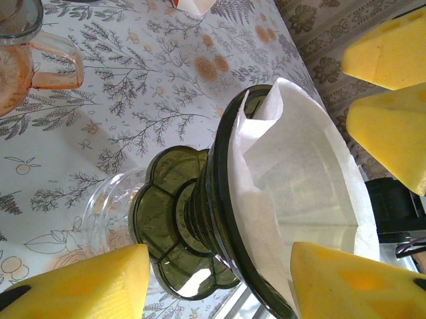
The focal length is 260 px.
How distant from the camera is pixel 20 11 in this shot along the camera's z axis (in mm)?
135

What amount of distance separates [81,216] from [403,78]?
9.74 inches

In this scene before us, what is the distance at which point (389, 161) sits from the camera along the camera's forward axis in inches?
3.96

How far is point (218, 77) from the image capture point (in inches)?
15.02

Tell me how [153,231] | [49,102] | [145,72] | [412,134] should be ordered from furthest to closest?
[145,72] > [49,102] > [153,231] > [412,134]

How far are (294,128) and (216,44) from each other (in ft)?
1.026

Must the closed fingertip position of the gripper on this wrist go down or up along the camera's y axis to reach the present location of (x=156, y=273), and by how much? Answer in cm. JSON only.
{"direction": "down", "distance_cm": 2.4}

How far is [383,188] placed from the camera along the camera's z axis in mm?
342

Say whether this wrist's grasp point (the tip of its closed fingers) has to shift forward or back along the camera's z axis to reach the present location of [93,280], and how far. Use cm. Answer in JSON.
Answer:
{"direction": "back", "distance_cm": 2.5}

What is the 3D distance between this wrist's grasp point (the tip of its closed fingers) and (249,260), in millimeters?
19

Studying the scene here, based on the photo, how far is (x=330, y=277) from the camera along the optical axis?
65 mm

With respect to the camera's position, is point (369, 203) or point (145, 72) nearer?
point (369, 203)

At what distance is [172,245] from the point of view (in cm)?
14.3

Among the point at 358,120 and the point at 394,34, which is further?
the point at 394,34

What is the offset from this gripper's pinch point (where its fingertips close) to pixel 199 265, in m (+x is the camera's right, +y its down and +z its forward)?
(-0.011, 0.027, 0.056)

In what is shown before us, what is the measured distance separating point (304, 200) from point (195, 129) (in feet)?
0.643

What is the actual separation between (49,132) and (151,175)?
12.4 cm

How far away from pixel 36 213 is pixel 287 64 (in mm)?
521

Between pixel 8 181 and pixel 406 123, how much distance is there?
237 mm

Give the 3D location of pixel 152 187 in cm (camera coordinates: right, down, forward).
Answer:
(-3.5, 1.5, 14.3)

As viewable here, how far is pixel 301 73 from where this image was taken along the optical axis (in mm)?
584

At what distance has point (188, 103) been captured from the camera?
325 millimetres

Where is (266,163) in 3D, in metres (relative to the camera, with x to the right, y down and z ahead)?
(0.029, 0.002, 0.148)

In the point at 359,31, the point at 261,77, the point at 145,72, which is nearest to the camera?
the point at 145,72

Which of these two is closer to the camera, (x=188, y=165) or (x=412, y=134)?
(x=412, y=134)

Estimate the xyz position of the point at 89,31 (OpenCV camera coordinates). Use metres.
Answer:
(-0.128, -0.132, 0.263)

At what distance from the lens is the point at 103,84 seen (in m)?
0.256
